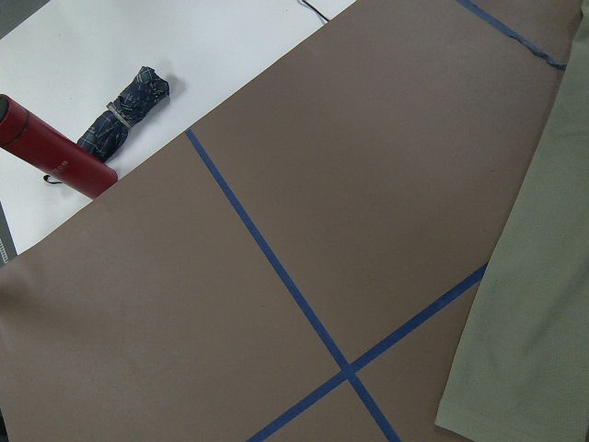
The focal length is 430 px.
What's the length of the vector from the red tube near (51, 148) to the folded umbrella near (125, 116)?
6.6 inches

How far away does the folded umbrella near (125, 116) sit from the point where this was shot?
31.1 inches

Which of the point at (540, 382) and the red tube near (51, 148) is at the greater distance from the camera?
The red tube near (51, 148)

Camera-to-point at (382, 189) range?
19.9 inches

